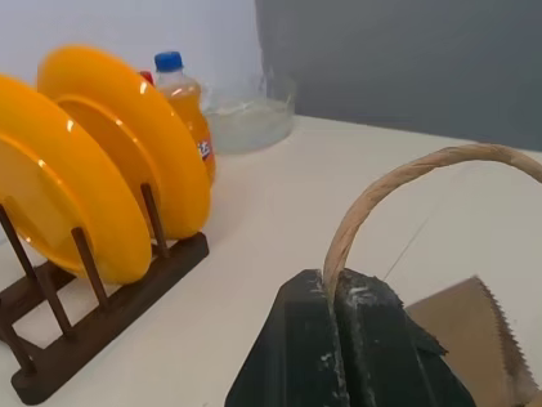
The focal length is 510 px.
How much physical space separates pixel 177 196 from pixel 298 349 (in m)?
0.365

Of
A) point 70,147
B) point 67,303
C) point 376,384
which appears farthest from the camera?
point 67,303

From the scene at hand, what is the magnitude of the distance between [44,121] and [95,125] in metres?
0.067

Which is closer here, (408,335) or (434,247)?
(408,335)

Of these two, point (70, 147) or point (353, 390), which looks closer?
point (353, 390)

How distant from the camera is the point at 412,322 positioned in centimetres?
7.4

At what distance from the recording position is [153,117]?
0.387 meters

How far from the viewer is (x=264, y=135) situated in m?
0.687

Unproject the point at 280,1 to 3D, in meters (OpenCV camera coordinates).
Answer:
(0.014, -0.305, 0.795)

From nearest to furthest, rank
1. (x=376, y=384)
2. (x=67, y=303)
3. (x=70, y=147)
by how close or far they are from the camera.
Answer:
(x=376, y=384)
(x=70, y=147)
(x=67, y=303)

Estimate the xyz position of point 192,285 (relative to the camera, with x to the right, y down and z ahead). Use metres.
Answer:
(-0.070, 0.073, 0.450)

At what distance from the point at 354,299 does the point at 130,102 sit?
340 mm

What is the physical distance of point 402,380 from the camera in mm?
62

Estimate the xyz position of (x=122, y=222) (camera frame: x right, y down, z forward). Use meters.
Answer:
(-0.104, 0.014, 0.361)

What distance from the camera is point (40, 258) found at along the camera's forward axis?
0.482 metres

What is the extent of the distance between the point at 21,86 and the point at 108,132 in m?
0.074

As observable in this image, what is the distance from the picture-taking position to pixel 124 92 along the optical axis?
0.383 m

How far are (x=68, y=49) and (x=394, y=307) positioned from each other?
37.9 centimetres

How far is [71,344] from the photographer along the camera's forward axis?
1.242 ft

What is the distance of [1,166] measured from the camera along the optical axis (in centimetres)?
37.7

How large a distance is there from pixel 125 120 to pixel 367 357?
35.7 cm

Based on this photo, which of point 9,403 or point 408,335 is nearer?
point 408,335

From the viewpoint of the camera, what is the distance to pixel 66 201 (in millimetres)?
355
